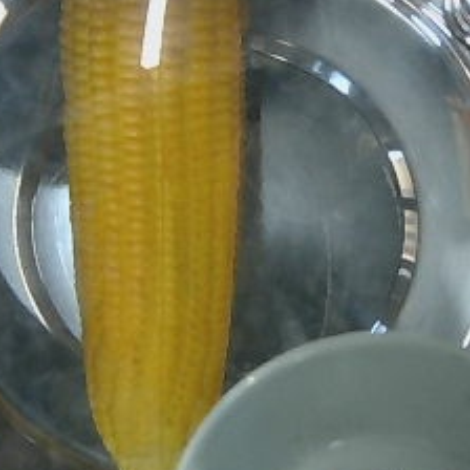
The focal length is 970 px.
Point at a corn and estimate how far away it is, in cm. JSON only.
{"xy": [152, 40], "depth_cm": 26.0}
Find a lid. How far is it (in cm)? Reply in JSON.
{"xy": [456, 82], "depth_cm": 26.6}
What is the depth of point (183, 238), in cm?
27.7
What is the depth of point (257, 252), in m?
0.318
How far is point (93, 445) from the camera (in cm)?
27.6
